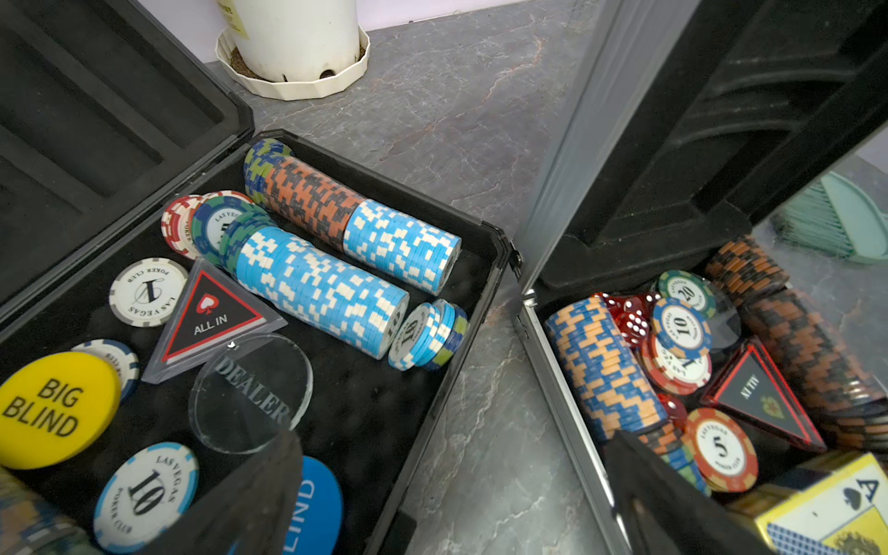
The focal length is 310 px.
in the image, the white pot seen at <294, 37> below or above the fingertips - above
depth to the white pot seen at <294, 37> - 30.8cm
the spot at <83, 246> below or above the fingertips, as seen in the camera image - above
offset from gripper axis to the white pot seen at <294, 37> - 15.0cm left and 14.5cm up
